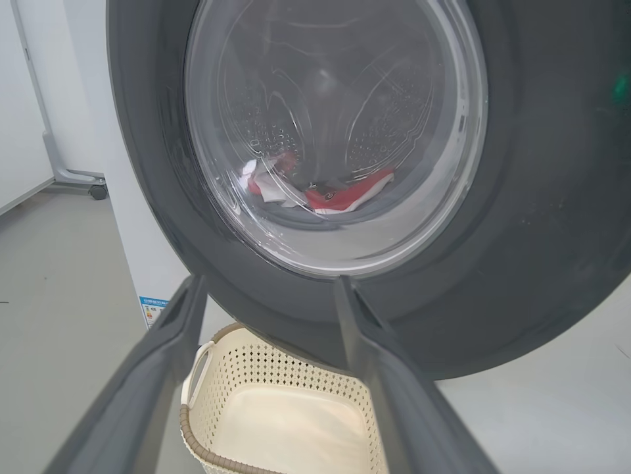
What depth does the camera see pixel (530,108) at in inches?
12.1
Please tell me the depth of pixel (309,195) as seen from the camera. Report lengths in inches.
18.0
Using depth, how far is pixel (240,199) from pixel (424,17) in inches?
11.1
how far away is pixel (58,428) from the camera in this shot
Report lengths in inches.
17.1
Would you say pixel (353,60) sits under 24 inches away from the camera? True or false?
True
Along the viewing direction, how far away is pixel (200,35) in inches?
13.5
